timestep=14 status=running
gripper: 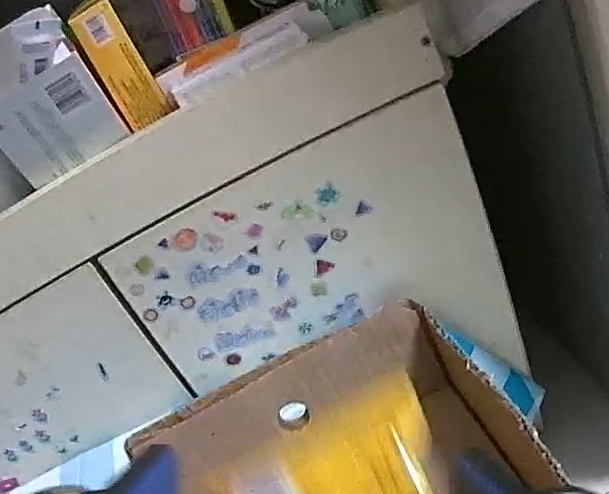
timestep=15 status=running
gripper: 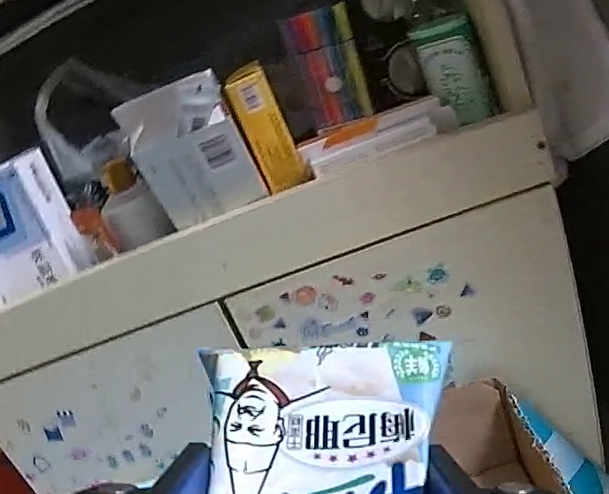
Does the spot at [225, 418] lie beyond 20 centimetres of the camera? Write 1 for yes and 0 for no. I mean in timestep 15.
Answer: 0
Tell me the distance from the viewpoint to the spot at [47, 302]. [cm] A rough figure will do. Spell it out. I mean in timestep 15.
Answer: fifty centimetres
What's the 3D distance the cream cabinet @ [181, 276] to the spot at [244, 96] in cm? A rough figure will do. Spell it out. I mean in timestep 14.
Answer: thirteen centimetres
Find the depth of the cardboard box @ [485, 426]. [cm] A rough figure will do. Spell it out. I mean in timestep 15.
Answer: forty centimetres
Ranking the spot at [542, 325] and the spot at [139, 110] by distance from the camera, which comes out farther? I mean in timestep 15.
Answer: the spot at [542, 325]
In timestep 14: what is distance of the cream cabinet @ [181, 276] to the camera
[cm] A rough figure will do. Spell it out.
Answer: forty-five centimetres
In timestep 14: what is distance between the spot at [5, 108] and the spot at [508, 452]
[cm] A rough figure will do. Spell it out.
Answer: thirty-five centimetres
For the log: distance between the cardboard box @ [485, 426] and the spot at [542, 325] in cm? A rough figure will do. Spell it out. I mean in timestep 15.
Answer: fourteen centimetres
